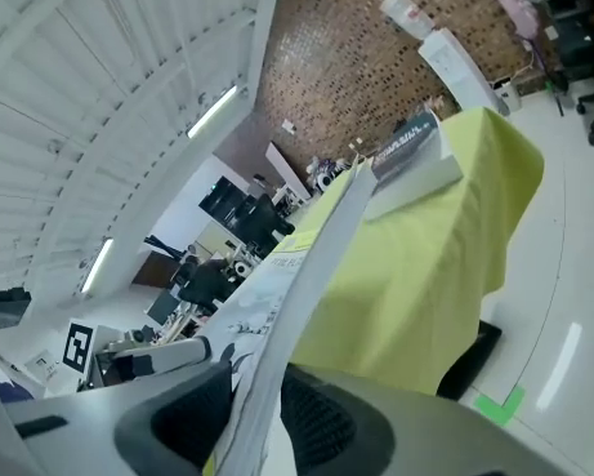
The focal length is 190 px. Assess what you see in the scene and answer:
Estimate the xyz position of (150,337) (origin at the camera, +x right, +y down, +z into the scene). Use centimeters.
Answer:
(-253.3, 170.2, 249.0)

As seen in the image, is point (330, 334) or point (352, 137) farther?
point (352, 137)

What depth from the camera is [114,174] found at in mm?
2120

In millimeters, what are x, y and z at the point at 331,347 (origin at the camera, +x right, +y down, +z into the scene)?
(48, 134, 223)

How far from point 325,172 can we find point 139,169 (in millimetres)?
3461

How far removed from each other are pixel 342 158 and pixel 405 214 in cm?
394.7

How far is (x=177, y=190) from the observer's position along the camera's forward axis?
3.72 m

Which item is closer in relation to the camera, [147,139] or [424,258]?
[424,258]

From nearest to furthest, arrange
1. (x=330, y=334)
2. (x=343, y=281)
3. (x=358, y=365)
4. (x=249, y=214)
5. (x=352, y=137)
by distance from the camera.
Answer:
(x=358, y=365), (x=330, y=334), (x=343, y=281), (x=249, y=214), (x=352, y=137)

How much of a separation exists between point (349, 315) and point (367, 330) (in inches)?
1.59

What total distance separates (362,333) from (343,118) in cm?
356.5

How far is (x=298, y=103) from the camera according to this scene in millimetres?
3362

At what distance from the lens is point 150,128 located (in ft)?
7.48

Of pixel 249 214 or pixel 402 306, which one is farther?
pixel 249 214

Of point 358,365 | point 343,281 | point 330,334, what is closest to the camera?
point 358,365

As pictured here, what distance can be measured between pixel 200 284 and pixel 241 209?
93.5 centimetres

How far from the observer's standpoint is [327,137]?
365.4cm

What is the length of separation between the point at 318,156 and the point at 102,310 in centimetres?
585.2

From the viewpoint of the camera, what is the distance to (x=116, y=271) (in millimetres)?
3273

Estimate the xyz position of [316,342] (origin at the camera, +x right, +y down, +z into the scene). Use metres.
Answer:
(0.031, 0.142, 0.248)

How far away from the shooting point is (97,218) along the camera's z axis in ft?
7.22

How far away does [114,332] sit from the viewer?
0.496 feet

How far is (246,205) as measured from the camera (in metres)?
2.06
